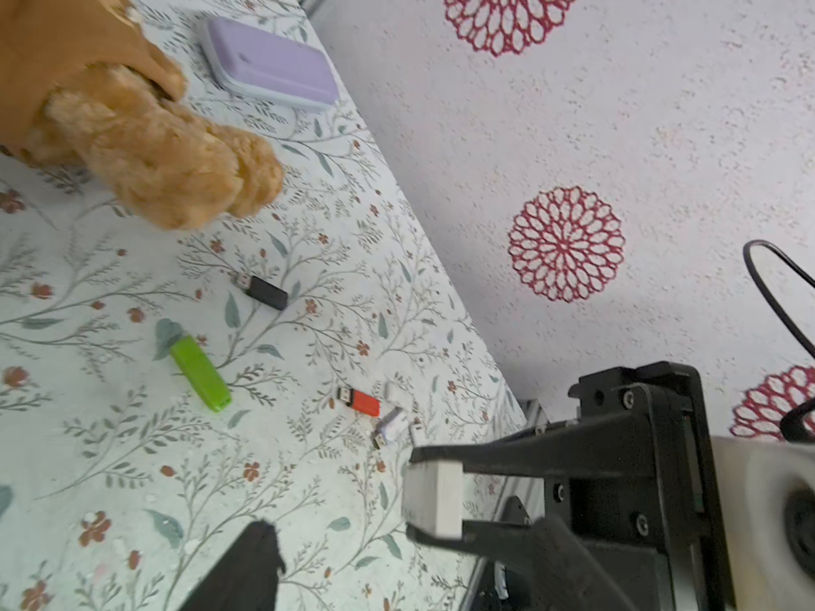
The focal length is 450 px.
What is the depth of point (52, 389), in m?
0.28
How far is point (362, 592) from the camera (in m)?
0.38
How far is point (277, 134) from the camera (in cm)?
54.0
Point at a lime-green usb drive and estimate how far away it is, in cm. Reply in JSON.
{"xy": [195, 365], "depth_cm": 34.5}
